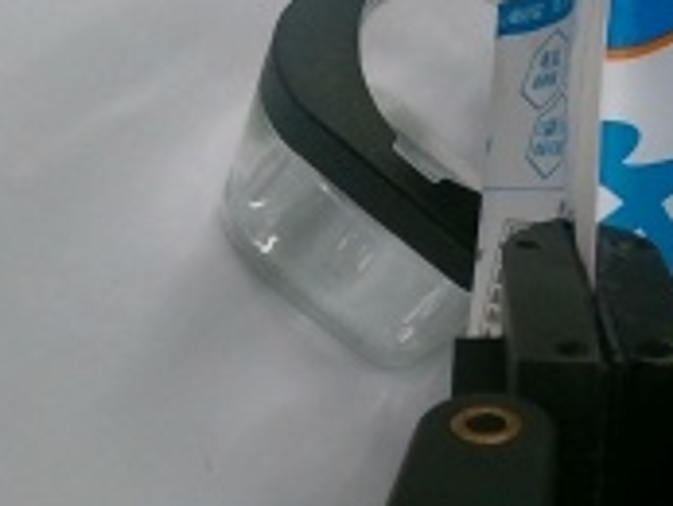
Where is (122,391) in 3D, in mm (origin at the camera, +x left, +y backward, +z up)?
(49, -209, -33)

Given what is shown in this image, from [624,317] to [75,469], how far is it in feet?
0.49

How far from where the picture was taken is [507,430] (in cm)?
7.3

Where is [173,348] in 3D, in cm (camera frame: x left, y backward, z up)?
(3.8, -21.6, -2.3)

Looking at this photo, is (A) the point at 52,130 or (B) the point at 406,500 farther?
(A) the point at 52,130

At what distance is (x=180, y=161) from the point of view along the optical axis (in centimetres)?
23.4

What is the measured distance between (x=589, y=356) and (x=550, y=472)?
0.055ft

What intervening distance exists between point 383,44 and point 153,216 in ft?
0.29

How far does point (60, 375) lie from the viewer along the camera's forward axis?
20.7cm

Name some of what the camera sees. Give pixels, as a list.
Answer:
- small clear jar [336,231]

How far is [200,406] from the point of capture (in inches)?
8.34

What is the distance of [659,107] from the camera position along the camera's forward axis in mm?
130

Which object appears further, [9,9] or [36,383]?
[9,9]

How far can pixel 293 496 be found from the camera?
209mm

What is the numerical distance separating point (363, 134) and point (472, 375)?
74 mm

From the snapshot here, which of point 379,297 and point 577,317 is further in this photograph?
point 379,297

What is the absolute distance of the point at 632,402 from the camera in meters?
0.08

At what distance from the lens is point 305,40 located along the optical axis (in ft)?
0.52
